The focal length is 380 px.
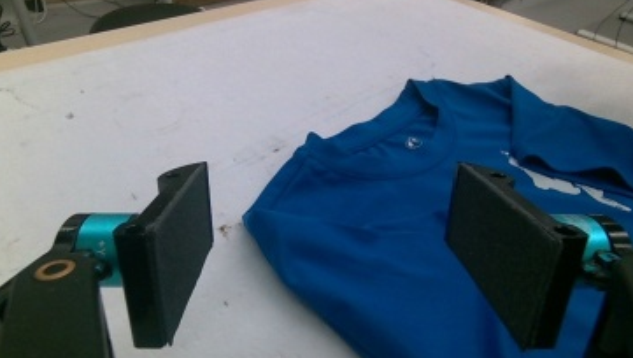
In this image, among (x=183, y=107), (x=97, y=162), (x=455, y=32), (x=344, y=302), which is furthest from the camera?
(x=455, y=32)

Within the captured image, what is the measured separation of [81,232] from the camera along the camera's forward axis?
7.7cm

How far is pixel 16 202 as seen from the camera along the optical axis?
20.0 cm

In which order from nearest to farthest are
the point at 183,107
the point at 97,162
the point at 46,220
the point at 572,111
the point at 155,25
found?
the point at 46,220, the point at 97,162, the point at 183,107, the point at 572,111, the point at 155,25

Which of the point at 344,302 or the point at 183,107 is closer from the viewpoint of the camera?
the point at 344,302

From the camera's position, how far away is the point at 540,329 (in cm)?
7.5

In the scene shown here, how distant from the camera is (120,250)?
2.74 inches

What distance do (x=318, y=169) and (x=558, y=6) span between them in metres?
3.37

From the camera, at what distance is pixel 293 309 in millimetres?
175

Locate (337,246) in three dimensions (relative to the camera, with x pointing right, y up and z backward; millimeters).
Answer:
(10, -34, -190)

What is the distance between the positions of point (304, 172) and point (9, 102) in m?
0.22

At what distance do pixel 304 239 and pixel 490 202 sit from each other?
0.342ft

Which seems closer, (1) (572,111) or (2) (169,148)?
(2) (169,148)

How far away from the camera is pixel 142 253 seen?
69 mm

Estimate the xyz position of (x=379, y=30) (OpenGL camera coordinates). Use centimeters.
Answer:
(7.1, 16.7, -43.6)

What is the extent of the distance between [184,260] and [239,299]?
0.10 meters

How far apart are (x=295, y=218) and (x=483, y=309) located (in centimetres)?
9.9

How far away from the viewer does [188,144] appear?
0.828 feet

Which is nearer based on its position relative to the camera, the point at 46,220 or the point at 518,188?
the point at 46,220

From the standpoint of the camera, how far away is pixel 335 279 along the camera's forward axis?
18.1 centimetres

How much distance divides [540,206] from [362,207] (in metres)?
0.12

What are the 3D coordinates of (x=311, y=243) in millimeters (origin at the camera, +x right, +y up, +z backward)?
(-3, -31, -183)

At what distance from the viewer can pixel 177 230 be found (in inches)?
3.23
